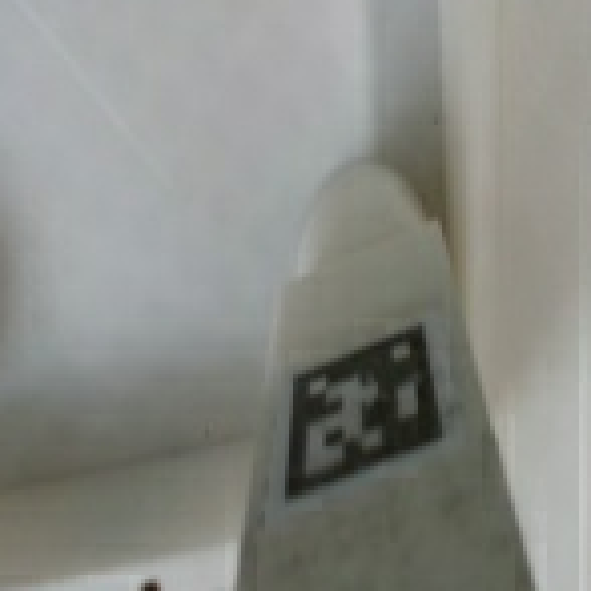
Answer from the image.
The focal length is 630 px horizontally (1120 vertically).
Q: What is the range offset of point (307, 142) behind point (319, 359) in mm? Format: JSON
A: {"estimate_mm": 44}
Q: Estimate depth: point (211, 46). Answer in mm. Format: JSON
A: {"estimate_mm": 138}
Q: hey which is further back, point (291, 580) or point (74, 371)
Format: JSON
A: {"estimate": "point (74, 371)"}
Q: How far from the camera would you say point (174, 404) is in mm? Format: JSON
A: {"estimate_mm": 155}
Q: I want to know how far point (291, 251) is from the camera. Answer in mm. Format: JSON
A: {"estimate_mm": 146}
